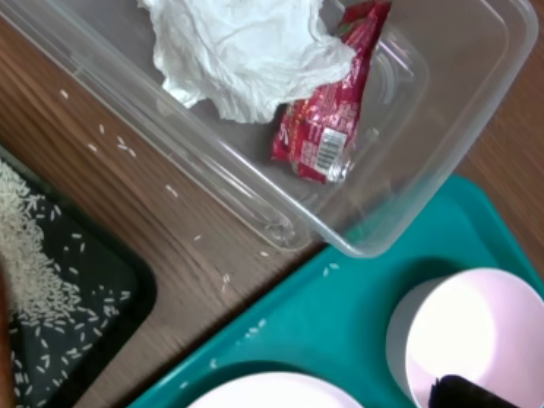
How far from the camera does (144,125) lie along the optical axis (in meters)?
0.33

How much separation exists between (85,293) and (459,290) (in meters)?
0.27

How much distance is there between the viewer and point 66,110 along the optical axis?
0.31 m

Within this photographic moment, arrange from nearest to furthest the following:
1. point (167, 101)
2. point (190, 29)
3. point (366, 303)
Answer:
point (190, 29) → point (167, 101) → point (366, 303)

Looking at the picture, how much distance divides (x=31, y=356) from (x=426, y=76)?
1.150ft

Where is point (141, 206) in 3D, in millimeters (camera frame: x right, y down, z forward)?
(-92, 2, 324)

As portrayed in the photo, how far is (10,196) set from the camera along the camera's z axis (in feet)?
0.96

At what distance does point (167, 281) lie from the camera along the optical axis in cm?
32.6

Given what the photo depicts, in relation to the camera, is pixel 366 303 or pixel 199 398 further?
pixel 366 303

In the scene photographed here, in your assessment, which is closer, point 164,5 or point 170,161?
point 164,5

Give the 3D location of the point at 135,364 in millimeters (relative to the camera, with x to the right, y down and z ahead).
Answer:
(-95, 112, 315)

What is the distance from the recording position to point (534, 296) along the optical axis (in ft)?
1.18

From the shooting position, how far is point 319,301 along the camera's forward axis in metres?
0.36

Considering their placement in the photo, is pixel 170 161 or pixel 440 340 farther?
pixel 440 340

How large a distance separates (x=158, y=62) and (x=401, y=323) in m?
0.25

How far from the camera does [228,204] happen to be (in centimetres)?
34.4

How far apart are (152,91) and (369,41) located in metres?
0.15

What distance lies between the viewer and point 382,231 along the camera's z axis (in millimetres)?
264

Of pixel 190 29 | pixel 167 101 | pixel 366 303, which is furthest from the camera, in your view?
pixel 366 303

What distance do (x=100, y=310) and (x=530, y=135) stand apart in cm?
37.6

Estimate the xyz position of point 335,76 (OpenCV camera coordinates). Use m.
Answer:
(0.041, -0.084, 0.329)

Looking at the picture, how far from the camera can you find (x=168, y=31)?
0.982 ft

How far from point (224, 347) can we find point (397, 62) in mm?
252
